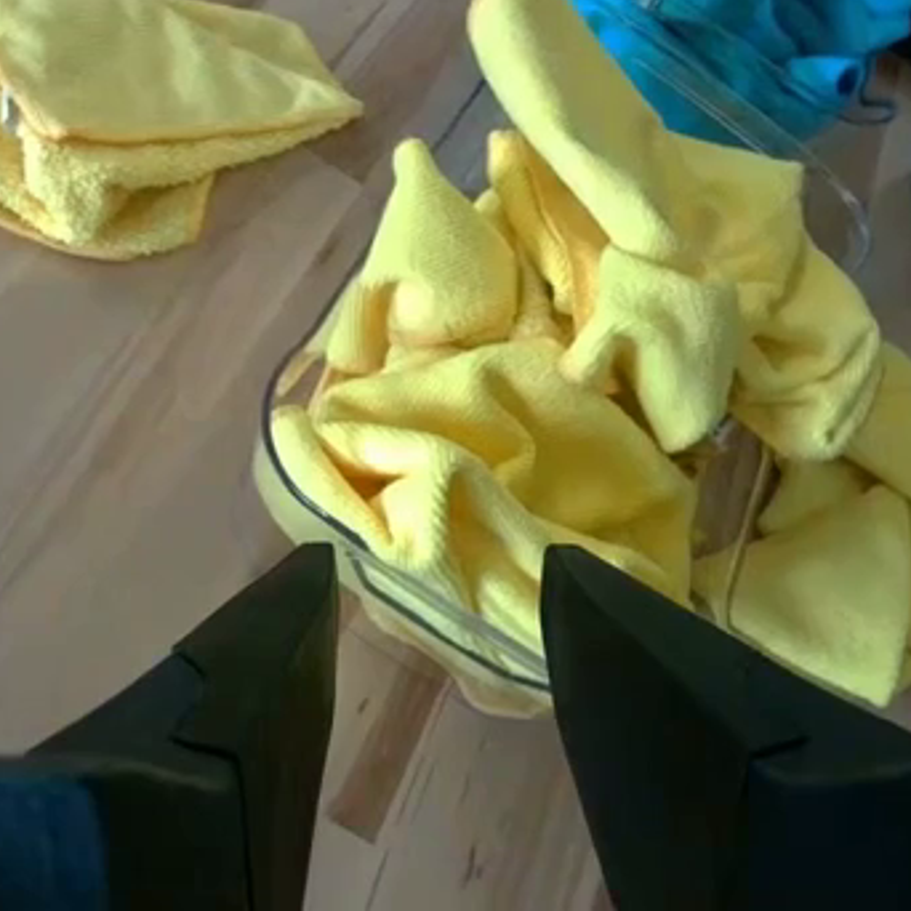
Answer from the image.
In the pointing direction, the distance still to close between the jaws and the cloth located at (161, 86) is 30 centimetres.
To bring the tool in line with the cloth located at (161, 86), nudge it left.
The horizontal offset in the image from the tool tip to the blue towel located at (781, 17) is 18 centimetres to the right.
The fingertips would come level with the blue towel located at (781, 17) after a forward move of 34 centimetres.
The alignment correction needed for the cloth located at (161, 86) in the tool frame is 10 centimetres to the left and 7 centimetres up.
